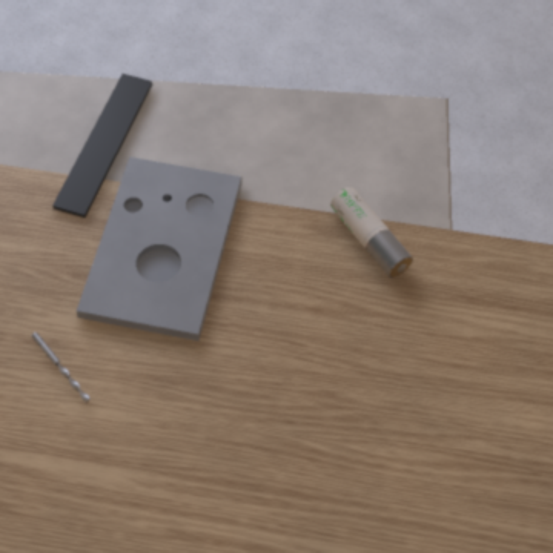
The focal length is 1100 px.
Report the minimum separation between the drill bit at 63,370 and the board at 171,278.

1.1 inches

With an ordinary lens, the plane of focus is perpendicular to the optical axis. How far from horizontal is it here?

32 degrees

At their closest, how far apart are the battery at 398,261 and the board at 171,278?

2.6 inches

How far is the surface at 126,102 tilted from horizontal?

0 degrees

